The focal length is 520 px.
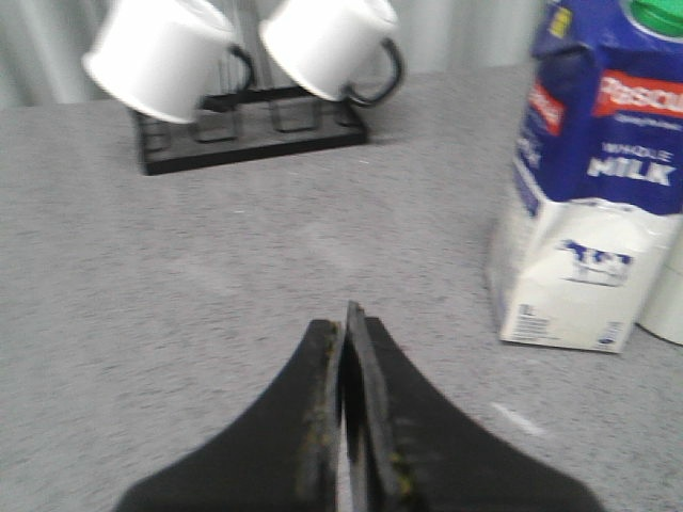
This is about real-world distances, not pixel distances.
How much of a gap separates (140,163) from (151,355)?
0.796 feet

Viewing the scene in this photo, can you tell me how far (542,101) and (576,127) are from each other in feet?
0.112

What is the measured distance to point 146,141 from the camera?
534mm

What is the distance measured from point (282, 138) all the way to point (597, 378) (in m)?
0.365

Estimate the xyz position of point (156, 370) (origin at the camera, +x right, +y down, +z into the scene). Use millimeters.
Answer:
(-113, 84, 321)

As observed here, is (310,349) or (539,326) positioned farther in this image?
(539,326)

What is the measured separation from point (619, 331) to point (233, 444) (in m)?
0.308

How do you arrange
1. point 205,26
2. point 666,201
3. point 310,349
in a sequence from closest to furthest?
point 310,349, point 666,201, point 205,26

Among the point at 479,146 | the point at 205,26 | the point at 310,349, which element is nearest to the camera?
the point at 310,349

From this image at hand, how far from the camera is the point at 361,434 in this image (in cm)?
9.0

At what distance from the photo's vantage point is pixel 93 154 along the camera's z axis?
0.525 metres

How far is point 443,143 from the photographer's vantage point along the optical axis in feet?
1.786

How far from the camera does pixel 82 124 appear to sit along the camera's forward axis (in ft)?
1.880

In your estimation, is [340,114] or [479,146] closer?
[479,146]

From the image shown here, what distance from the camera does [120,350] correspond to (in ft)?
1.095

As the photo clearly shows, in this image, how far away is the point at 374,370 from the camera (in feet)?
0.300

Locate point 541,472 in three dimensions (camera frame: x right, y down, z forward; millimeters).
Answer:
(23, 28, 62)

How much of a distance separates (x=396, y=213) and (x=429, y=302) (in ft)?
0.345

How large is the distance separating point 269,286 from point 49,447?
161mm

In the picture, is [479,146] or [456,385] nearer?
[456,385]

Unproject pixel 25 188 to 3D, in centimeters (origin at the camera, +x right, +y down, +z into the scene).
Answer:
(-28.7, -4.0, 47.7)

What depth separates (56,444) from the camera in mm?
284

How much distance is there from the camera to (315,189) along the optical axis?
47.7cm
